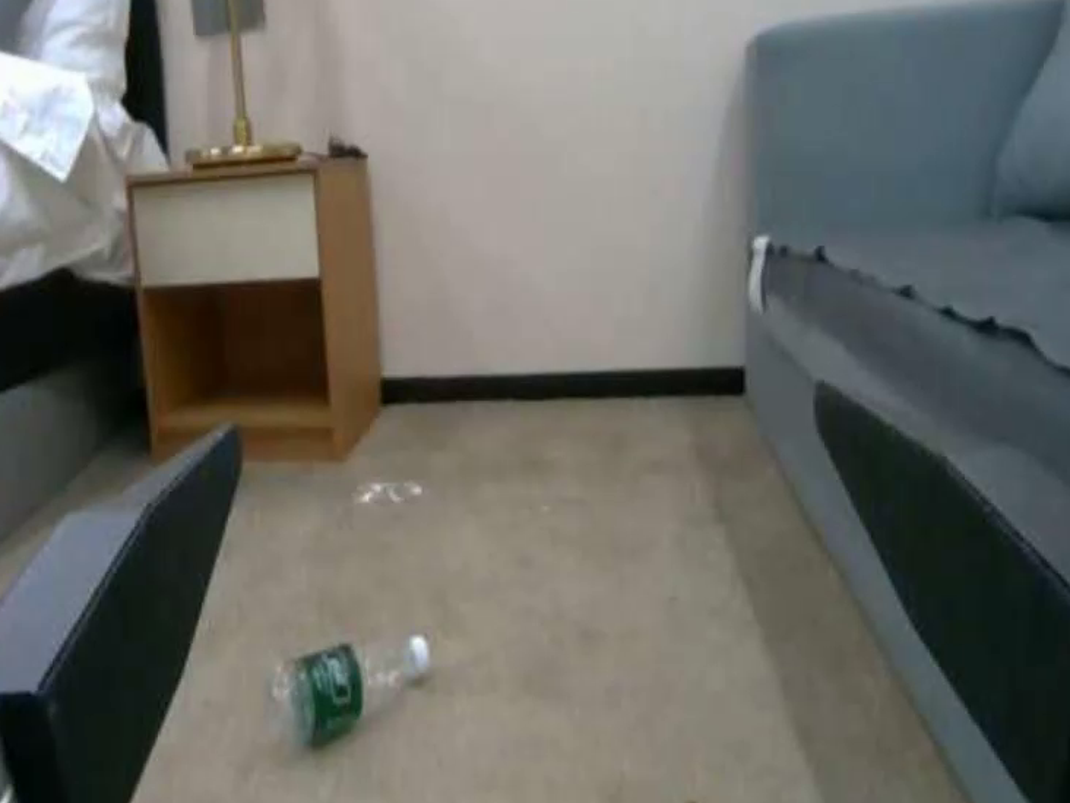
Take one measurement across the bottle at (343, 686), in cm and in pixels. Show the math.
Actual size ≈ 16.3 cm
Edges: (286, 712), (431, 649)
Size in the image = √((431 − 286)² + (712 − 649)²) = 158 px
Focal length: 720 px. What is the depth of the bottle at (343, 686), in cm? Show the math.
Distance = focal length × actual size ÷ size in the image = 720 × 16.3 ÷ 158 = 74.3 cm
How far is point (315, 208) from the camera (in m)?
1.317
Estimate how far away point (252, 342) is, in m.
1.689
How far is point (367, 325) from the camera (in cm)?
157.7
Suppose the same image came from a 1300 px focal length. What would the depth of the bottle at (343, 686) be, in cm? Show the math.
Distance = focal length × actual size ÷ size in the image = 1300 × 16.3 ÷ 158 = 134.1 cm
